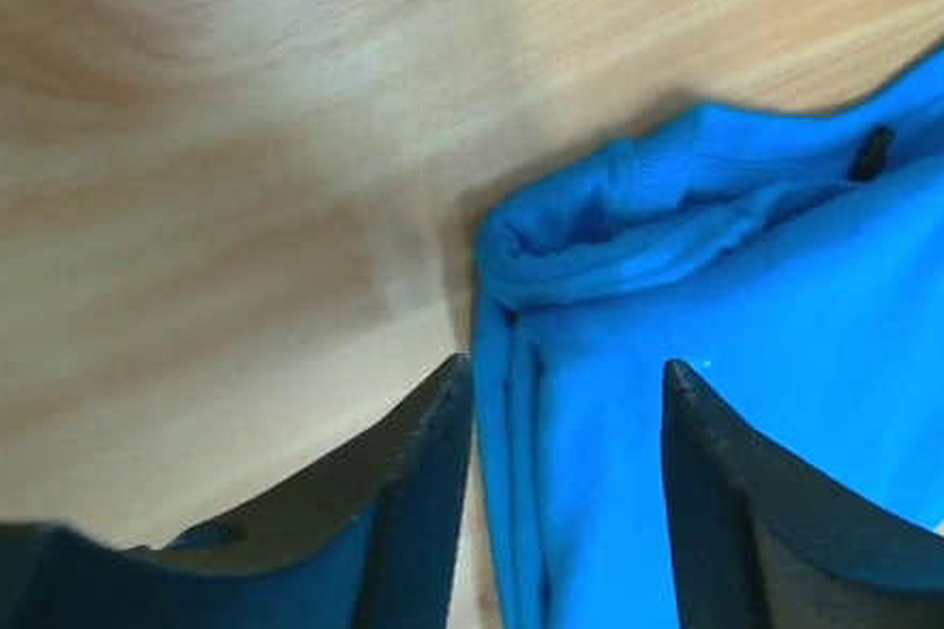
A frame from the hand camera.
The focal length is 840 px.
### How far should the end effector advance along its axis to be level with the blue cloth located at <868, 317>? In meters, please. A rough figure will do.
About 0.06 m along the axis.

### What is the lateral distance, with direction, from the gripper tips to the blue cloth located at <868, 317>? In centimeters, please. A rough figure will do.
It's 8 cm to the right.

